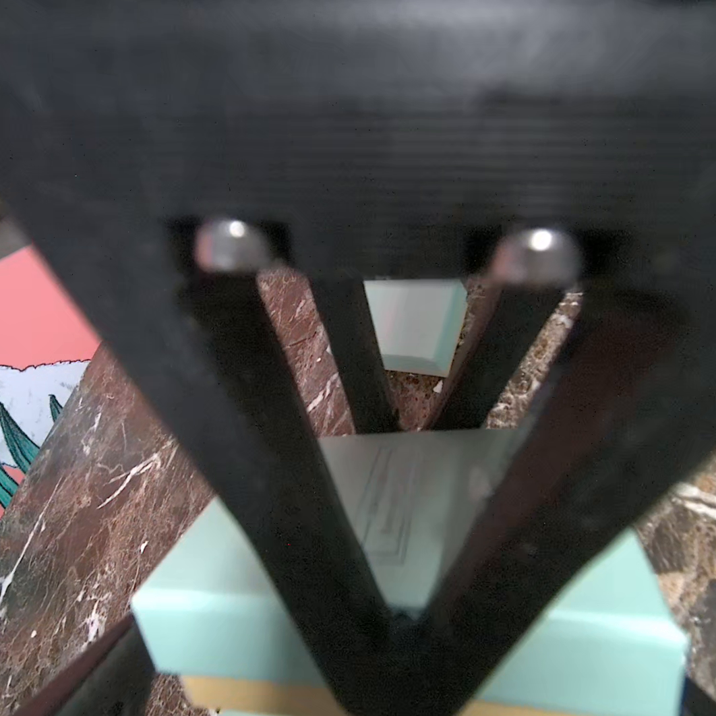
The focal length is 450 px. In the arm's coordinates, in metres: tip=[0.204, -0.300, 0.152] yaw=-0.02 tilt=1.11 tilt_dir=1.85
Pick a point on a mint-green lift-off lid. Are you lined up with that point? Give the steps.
Mint-green lift-off lid: pixel (599, 659)
Spot straight below the gripper: (365, 636)
Error right in the image ≈ 0.047 m
Error up in the image ≈ -0.005 m
Image right, in the arm's axes = (cos(yaw), sin(yaw)) = (cos(-0.02), sin(-0.02)) = (1.000, -0.020)
Image up, in the arm's axes = (-sin(yaw), cos(yaw)) = (0.020, 1.000)
Move = error right × image right + error up × image up = 0.047 × (1.000, -0.020) + (-0.005) × (0.020, 1.000) = (0.047, -0.006) m
Goal = tip + move = (0.204, -0.300) + (0.047, -0.006) = (0.251, -0.306) m
Length of the move = √(0.047² + (-0.006)²) = 0.047 m
Lined up (within 0.02 m)? 0.047 ≥ 0.02, so no
